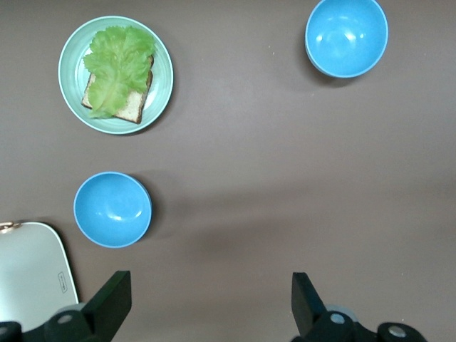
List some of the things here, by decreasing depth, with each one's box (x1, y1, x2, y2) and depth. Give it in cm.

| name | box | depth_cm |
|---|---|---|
| blue bowl | [73, 172, 152, 248] | 51.3 |
| bread slice | [81, 56, 154, 124] | 48.6 |
| light green plate | [58, 16, 173, 135] | 48.3 |
| blue bowl | [305, 0, 388, 78] | 48.2 |
| green lettuce leaf | [83, 26, 155, 118] | 46.8 |

